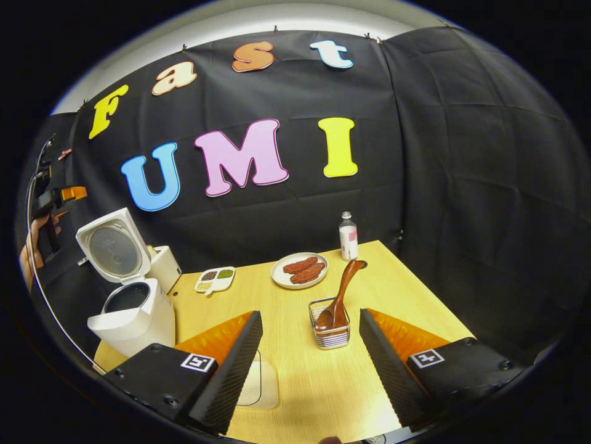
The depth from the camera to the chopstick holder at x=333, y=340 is 324 millimetres.
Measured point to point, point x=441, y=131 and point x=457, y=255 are 638 millimetres apart.
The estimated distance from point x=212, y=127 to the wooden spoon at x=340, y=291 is 813 millimetres.
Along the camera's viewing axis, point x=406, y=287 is 467 millimetres out.
